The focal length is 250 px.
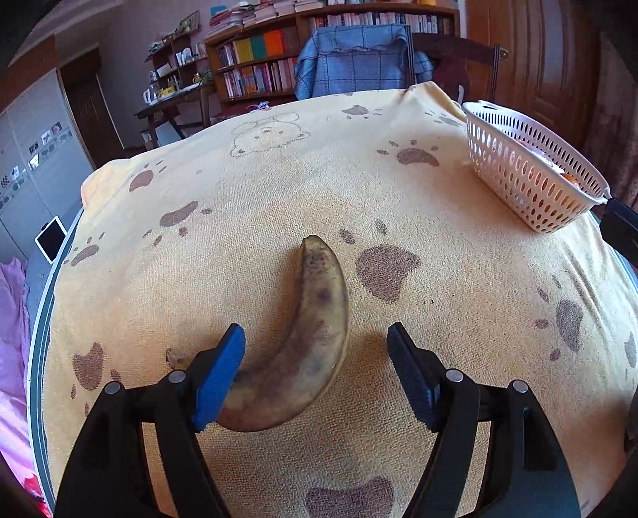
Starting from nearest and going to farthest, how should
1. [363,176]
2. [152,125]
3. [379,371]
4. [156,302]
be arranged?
[379,371]
[156,302]
[363,176]
[152,125]

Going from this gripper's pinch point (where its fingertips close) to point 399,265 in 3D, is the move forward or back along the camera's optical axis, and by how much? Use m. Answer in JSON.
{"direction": "forward", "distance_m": 0.021}

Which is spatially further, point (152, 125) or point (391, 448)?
point (152, 125)

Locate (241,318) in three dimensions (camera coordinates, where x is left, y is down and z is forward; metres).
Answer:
(0.044, 0.032, 0.137)

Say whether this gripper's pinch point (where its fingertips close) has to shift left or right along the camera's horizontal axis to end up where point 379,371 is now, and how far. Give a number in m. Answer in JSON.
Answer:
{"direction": "right", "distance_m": 0.032}

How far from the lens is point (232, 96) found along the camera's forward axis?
1.460 metres

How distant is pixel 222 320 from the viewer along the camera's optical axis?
0.448 feet

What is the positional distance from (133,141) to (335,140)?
4708 mm

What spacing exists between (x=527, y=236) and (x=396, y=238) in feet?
0.429

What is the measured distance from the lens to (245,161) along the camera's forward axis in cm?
24.5

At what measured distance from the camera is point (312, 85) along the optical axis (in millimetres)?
977

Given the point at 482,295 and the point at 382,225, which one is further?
the point at 382,225

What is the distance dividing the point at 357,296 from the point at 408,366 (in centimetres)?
6.0

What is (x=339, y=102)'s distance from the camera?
33.7cm

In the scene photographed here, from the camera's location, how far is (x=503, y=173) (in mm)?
156

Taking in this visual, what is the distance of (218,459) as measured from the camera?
8.8 centimetres

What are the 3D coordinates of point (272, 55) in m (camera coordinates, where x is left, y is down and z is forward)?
(0.279, -1.312, 1.121)

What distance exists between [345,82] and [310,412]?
122.4cm

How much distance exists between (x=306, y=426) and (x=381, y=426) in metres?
0.036

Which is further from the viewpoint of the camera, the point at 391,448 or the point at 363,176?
the point at 363,176

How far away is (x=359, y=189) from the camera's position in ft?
0.646

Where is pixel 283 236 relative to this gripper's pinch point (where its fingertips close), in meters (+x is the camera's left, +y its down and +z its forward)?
(0.023, -0.053, 0.041)

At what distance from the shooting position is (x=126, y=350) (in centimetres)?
12.4

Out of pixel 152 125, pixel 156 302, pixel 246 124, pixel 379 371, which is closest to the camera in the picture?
pixel 379 371

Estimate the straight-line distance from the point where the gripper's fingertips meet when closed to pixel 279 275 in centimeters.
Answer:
4.3

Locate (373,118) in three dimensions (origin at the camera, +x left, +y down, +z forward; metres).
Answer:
(-0.080, -0.204, 0.298)

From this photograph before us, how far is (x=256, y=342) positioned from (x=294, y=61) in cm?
160.0
